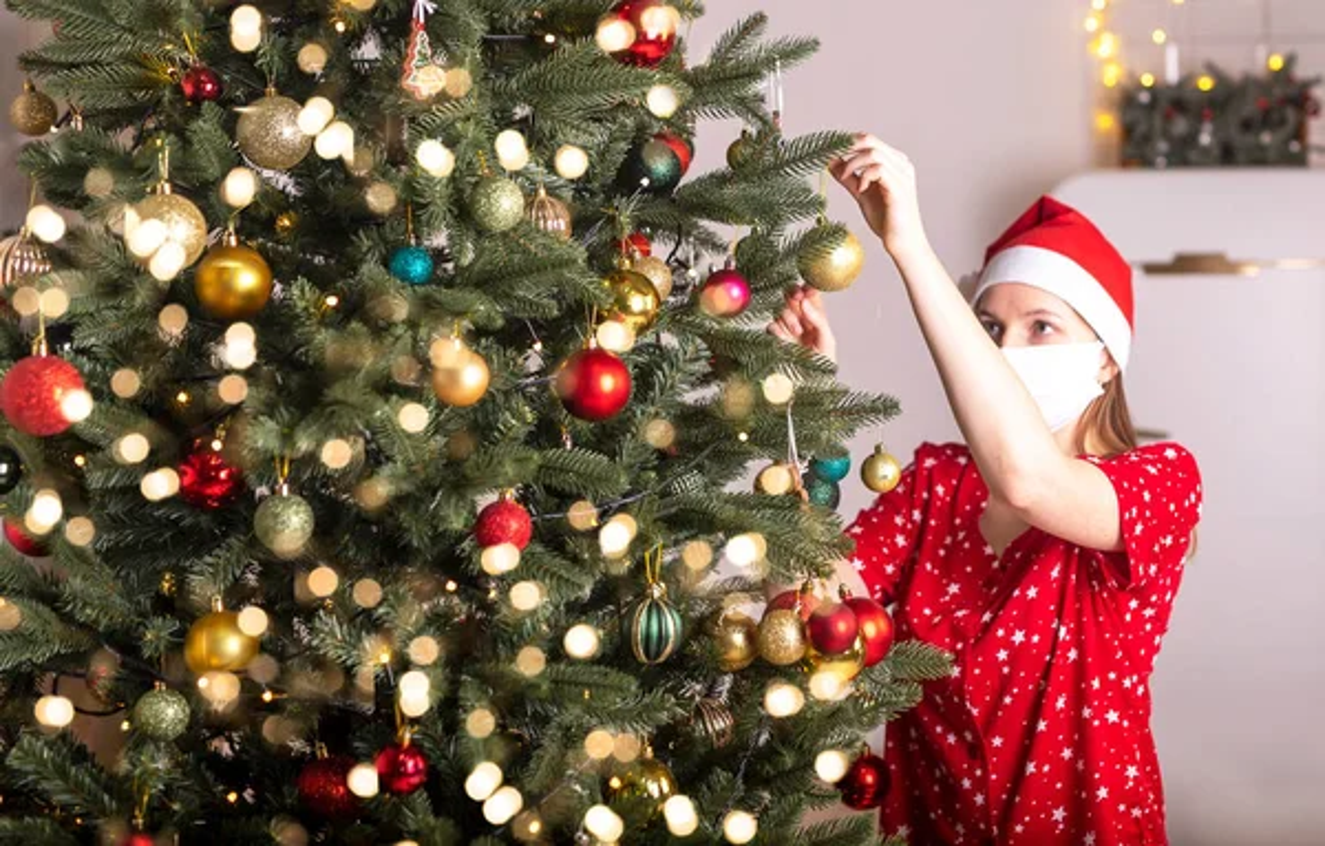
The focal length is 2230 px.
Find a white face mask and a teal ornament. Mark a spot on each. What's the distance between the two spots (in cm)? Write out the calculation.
White face mask: pixel (1058, 378), depth: about 256.9 cm
Teal ornament: pixel (652, 628), depth: about 199.0 cm
Offset across the image: about 52.2 cm
Depth offset = 256.9 - 199.0 = 57.9 cm
Total distance = sqrt(offset across the image^2 + depth offset^2) = sqrt(52.2^2 + 57.9^2) = 78.0 cm
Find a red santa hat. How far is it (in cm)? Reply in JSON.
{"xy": [1067, 270], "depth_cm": 260.9}
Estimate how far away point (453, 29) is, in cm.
197.2
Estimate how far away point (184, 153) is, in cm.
196.4
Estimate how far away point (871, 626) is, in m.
2.076
